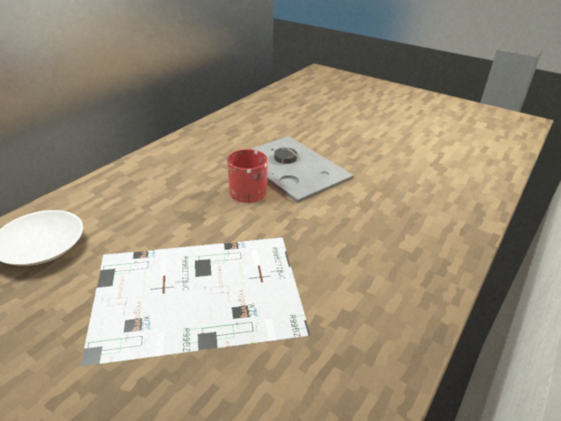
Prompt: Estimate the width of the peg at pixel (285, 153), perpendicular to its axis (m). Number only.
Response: 0.051

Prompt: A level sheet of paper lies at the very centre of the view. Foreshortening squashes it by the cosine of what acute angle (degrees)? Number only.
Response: 54

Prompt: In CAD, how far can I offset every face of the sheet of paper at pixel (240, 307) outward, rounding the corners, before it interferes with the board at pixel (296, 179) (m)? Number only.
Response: 0.109

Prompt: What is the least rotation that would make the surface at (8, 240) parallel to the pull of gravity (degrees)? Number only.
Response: 51

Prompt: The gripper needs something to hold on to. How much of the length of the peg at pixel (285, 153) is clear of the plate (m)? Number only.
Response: 0.013

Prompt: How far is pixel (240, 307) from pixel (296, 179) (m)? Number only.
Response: 0.357

